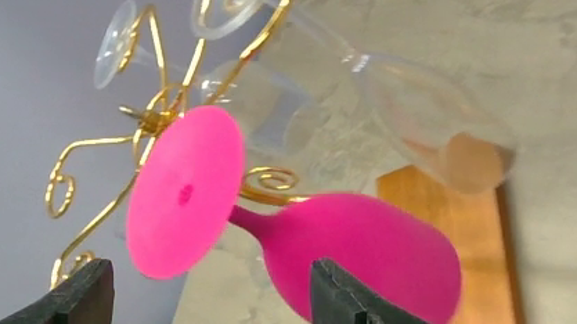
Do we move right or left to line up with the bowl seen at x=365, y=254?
right
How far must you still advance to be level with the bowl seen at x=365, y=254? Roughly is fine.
~6 centimetres
